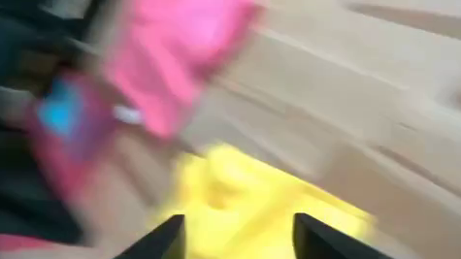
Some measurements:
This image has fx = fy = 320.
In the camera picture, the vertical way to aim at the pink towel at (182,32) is up.
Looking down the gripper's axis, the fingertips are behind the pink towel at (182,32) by 29.2 centimetres.
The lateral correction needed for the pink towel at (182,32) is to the left.
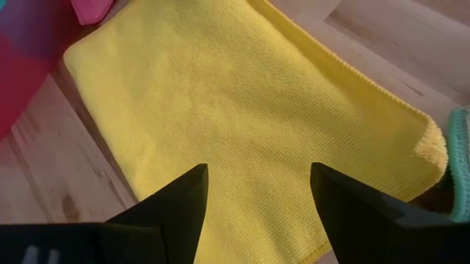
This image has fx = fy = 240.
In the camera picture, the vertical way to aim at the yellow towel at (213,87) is up.
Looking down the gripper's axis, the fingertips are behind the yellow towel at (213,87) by 11.5 centimetres.
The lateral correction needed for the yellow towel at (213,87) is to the left.
